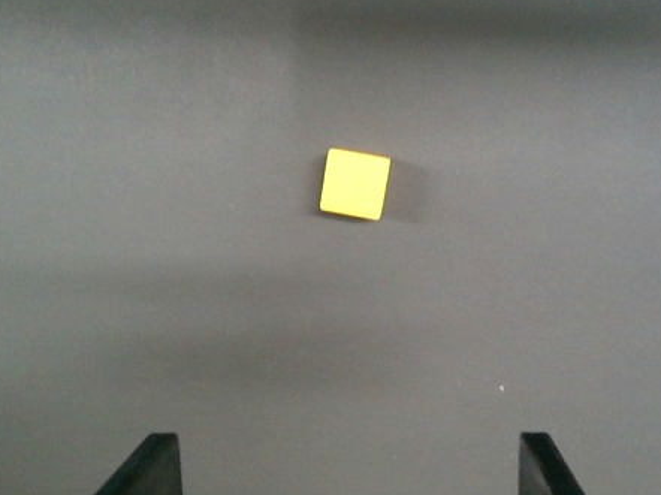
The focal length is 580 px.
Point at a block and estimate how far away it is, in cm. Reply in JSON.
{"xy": [358, 175], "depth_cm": 46.5}
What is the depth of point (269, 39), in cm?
49.6
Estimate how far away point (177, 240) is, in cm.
53.1
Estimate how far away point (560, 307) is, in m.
0.53
